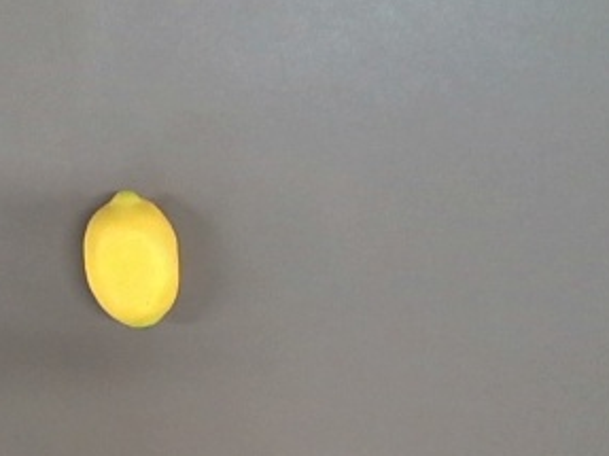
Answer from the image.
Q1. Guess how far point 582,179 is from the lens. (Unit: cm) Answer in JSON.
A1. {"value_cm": 59.0}

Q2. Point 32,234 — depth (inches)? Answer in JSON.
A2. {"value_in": 22.0}

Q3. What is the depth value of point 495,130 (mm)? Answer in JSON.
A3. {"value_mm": 578}

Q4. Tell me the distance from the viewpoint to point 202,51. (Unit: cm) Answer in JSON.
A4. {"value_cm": 55.0}

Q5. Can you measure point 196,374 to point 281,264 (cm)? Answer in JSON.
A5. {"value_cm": 10.2}

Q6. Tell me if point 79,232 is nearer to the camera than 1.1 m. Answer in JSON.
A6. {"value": true}

